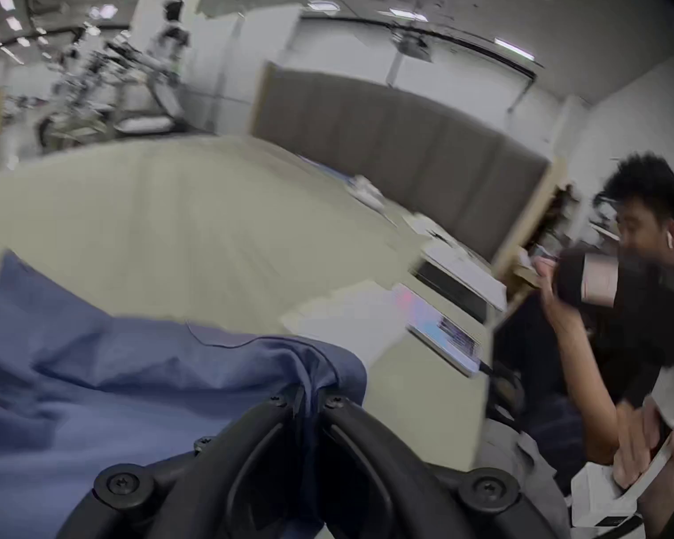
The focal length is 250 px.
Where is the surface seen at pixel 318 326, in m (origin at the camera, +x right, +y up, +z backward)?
(-0.018, -0.057, -0.246)

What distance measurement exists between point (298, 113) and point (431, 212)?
23.98 inches

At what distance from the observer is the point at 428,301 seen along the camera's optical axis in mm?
356

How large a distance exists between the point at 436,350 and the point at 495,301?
268 mm

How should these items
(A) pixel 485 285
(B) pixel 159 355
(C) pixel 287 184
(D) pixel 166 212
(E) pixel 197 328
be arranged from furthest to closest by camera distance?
(C) pixel 287 184
(A) pixel 485 285
(D) pixel 166 212
(E) pixel 197 328
(B) pixel 159 355

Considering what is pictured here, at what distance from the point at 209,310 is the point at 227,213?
212 millimetres

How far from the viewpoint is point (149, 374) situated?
0.370 feet

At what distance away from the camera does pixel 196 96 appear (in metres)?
2.666

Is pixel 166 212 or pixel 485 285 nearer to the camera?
pixel 166 212

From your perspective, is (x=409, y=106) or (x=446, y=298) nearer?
(x=446, y=298)

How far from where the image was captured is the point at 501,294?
490 millimetres

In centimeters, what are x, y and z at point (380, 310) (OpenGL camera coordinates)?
(5.3, -4.9, -29.9)

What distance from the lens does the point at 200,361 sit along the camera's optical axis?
5.12 inches

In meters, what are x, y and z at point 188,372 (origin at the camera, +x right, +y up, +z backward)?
(-0.086, -0.060, -0.122)

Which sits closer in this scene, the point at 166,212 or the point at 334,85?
the point at 166,212

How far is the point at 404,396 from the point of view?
0.212 metres

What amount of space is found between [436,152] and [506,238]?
12.36 inches

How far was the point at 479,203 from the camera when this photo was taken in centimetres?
62.5

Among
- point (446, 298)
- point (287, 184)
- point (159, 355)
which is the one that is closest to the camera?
point (159, 355)

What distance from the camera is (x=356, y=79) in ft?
2.239

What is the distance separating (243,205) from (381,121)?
1.774 ft

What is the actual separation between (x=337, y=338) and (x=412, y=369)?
8.7 centimetres

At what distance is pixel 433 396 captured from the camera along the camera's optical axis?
22.2 cm
